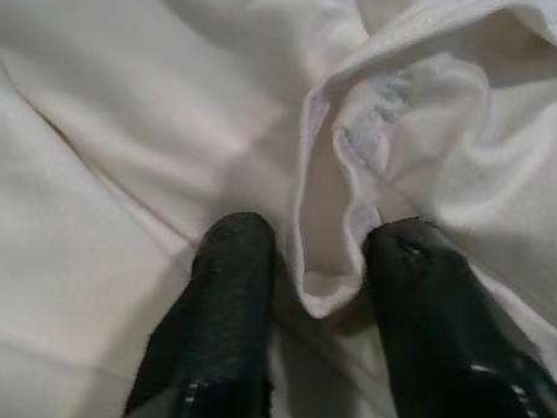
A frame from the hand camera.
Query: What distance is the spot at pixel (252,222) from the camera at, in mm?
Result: Approx. 96 millimeters.
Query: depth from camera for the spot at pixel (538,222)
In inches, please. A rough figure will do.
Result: Approx. 4 inches.
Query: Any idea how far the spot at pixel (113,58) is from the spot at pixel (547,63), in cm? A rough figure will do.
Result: Approx. 10 centimeters.
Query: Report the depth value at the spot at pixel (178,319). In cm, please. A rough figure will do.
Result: Approx. 7 centimeters.
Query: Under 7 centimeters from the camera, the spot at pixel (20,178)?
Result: No.
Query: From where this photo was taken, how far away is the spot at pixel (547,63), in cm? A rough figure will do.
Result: Approx. 11 centimeters.
